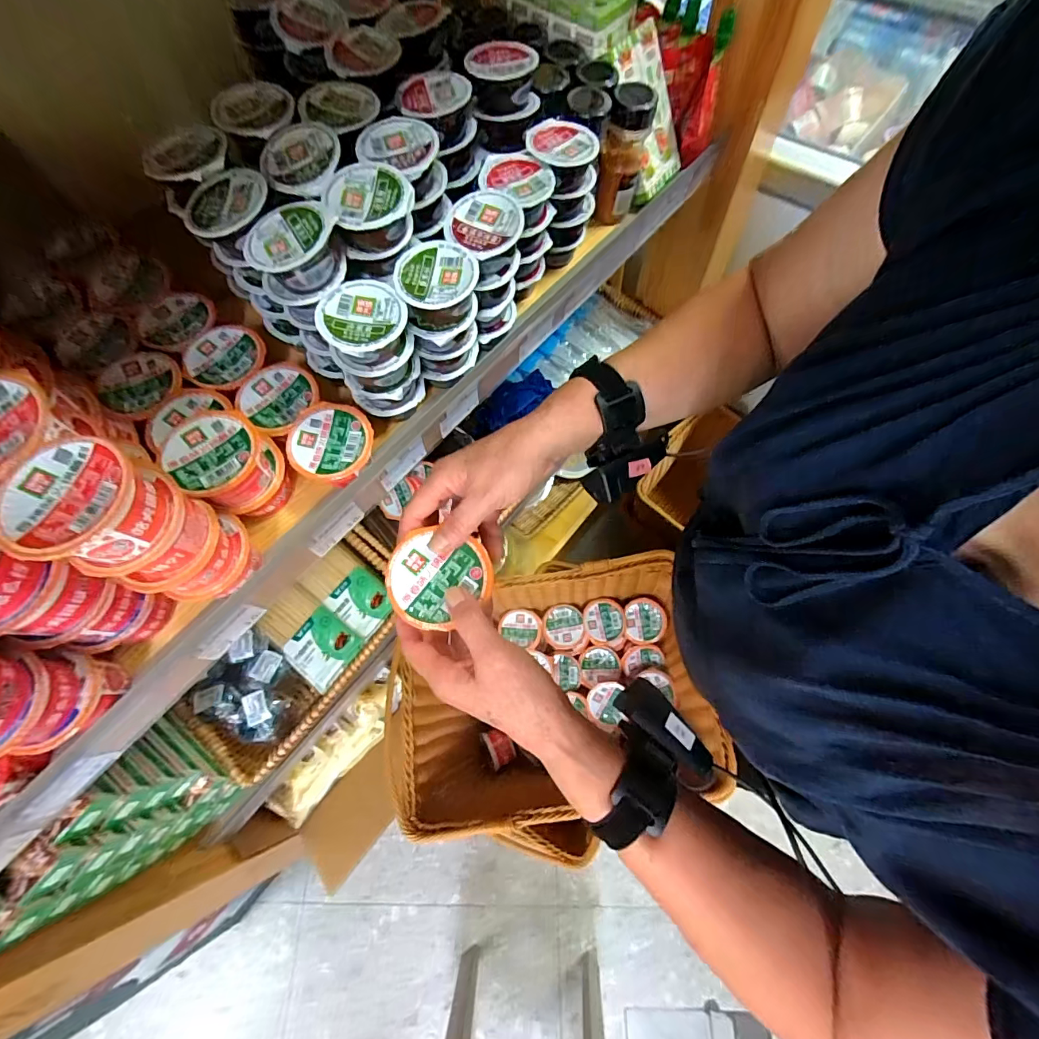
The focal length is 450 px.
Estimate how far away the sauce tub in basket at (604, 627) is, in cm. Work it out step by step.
Opposite edges: (604, 598), (605, 646)
Physical size ≈ 9.1 cm
Size in the image = √((605 − 604)² + (646 − 598)²) = 48 px
Distance from the camera = focal length × physical size / size in the image = 450 × 9.1 / 48 = 85.3 cm
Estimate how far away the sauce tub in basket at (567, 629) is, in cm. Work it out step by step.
Opposite edges: (564, 604), (564, 652)
Physical size ≈ 8.7 cm
Size in the image = 652 − 604 = 48 px
Distance from the camera = focal length × physical size / size in the image = 450 × 8.7 / 48 = 81.6 cm
